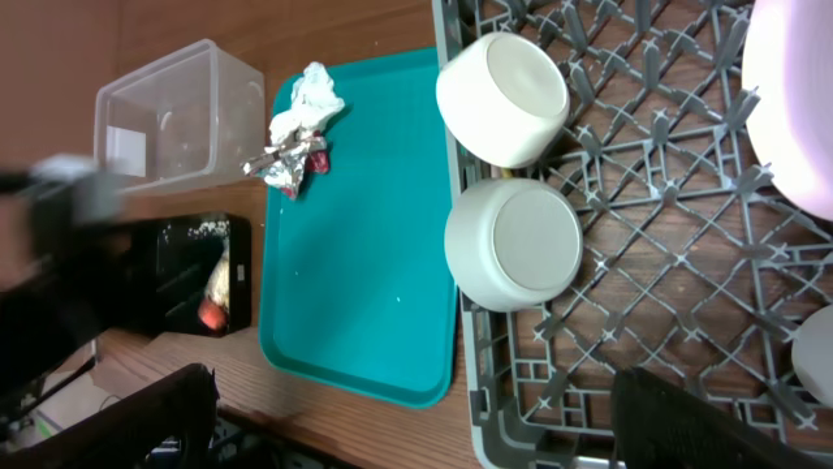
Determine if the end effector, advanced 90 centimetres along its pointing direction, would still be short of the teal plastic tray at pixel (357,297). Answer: Nope.
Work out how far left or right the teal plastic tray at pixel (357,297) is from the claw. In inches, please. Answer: Left 2.9 inches.
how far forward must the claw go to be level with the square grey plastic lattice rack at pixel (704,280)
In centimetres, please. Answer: Roughly 23.4 centimetres.
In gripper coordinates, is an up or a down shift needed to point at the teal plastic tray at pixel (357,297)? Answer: Down.
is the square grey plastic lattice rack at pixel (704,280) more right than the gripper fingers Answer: Yep.
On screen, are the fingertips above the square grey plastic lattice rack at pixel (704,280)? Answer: Nope.
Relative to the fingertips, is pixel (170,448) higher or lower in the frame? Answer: Lower.
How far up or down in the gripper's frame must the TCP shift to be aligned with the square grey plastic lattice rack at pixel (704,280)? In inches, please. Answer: Down 4.4 inches.
